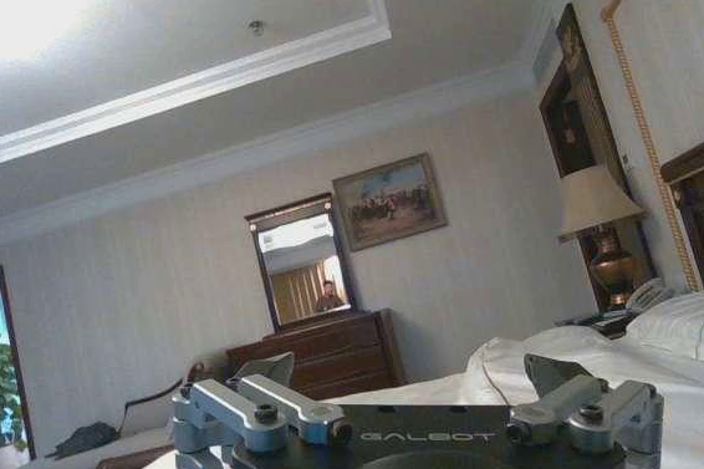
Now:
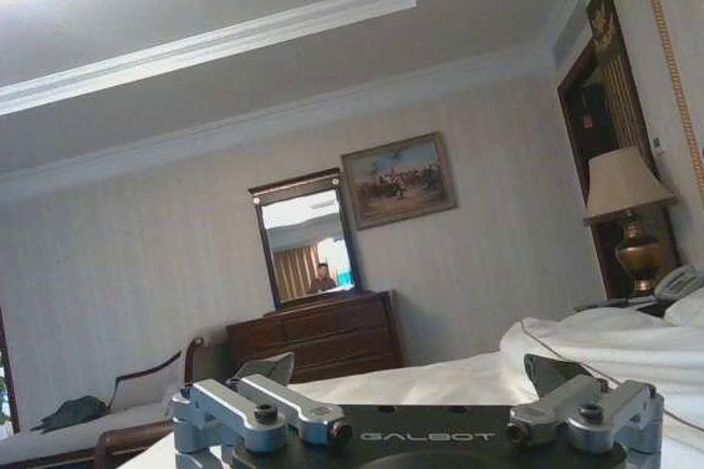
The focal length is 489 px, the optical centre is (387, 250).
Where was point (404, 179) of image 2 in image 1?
[394, 200]
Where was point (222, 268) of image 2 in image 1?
[222, 293]
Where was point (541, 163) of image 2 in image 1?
[527, 179]
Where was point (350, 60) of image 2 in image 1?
[335, 90]
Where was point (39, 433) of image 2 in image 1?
[53, 460]
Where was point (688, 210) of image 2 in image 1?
[657, 225]
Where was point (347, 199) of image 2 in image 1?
[340, 222]
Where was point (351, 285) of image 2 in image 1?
[347, 305]
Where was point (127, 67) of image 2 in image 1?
[123, 109]
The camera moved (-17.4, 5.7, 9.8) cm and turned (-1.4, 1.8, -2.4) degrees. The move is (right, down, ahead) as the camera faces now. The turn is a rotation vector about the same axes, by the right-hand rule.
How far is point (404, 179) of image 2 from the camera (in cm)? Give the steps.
Match in image 1: (394, 200)
Lens distortion: small
Without the rotation = (394, 200) rotated by (1.4, -1.8, 2.4) degrees = (381, 188)
Parallax in x = 381 - 404 = -23 px
Pixels from centre = 381 - 387 = -6 px
Depth = (focal length × move right - pixels from centre × move ahead) / parallax = (489 × (-17.4) - (-6) × 9.8) / (-23) = (-8508.6 - (-58.8)) / (-23) = -8449.8 / (-23) = 367.4 cm
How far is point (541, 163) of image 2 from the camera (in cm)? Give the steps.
Match in image 1: (527, 179)
Lens distortion: small
Without the rotation = (527, 179) rotated by (1.4, -1.8, 2.4) degrees = (514, 173)
Parallax in x = 514 - 541 = -27 px
Pixels from centre = 514 - 387 = 127 px
Depth = (focal length × move right - pixels from centre × move ahead) / parallax = (489 × (-17.4) - 127 × 9.8) / (-27) = (-8508.6 - 1244.6) / (-27) = -9753.2 / (-27) = 361.2 cm
